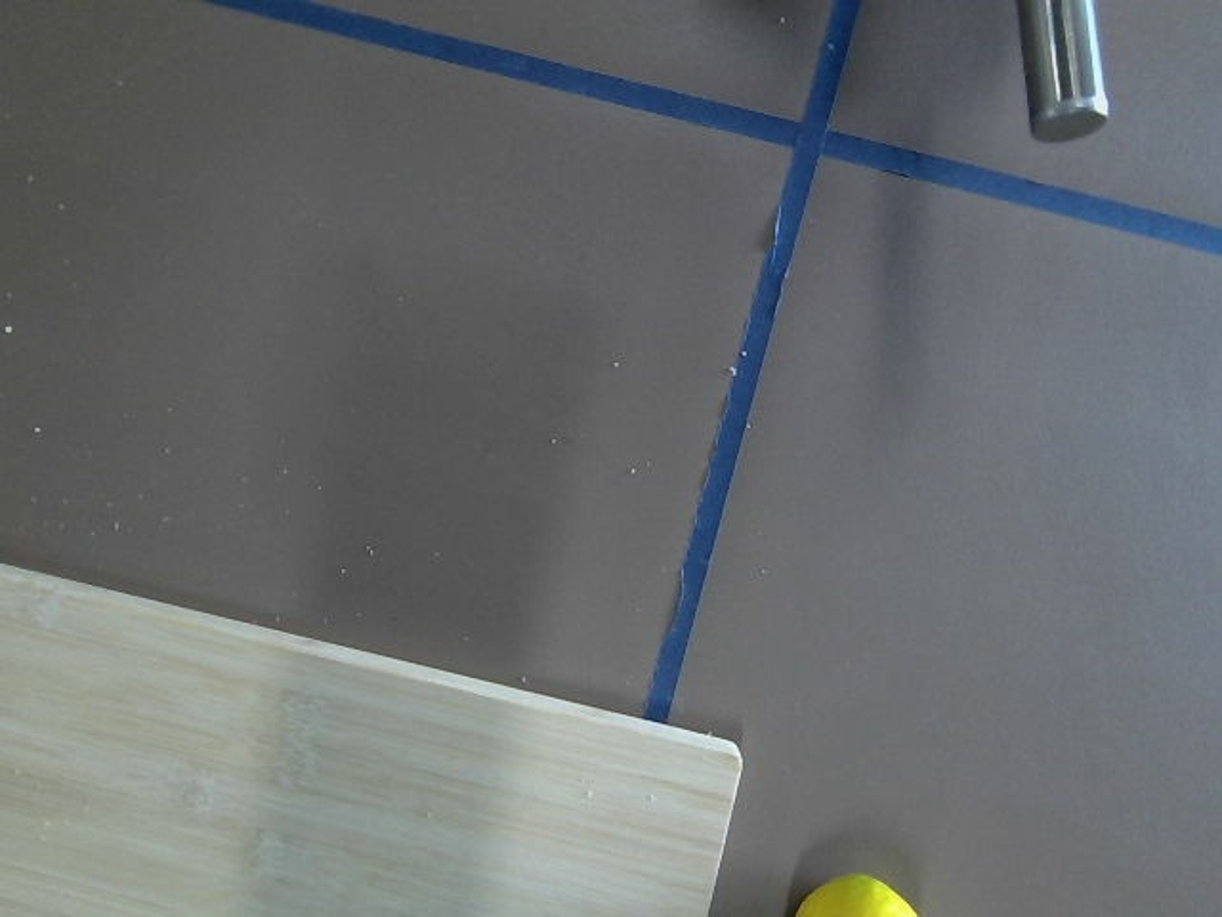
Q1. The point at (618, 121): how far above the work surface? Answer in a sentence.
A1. It's 0 mm up.

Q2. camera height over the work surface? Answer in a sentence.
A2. The camera is at 352 mm.

